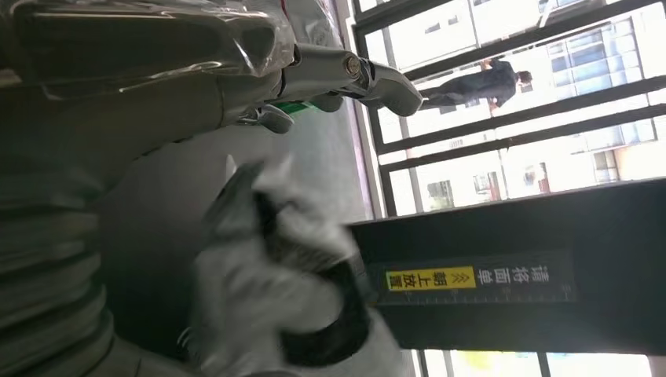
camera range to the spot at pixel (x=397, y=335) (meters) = 0.350
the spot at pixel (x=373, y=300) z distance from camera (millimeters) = 357
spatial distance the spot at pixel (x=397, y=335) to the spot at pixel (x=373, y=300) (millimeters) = 43
